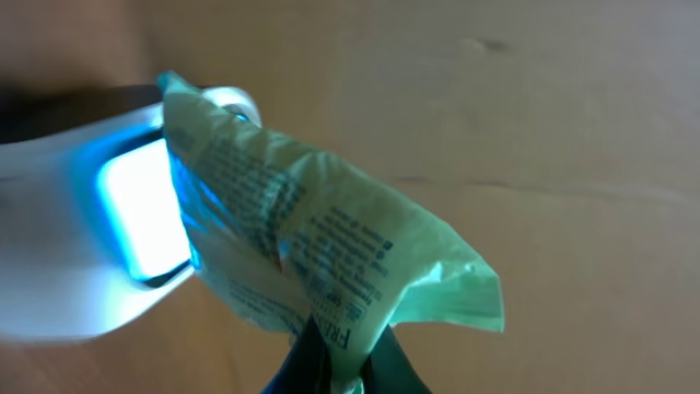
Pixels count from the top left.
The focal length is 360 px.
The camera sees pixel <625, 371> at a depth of 33.6 centimeters.
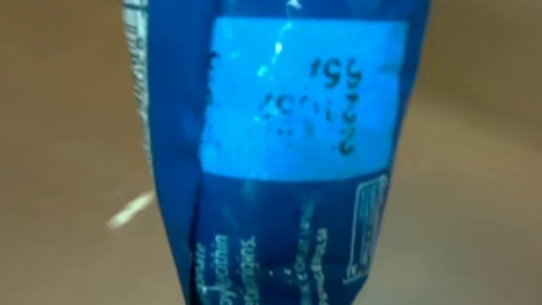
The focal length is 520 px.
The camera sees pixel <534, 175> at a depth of 37.2 centimeters.
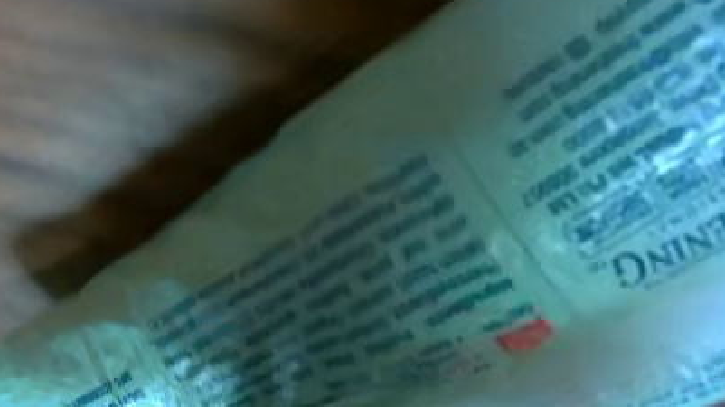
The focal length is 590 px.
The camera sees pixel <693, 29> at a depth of 7.0 centimeters.
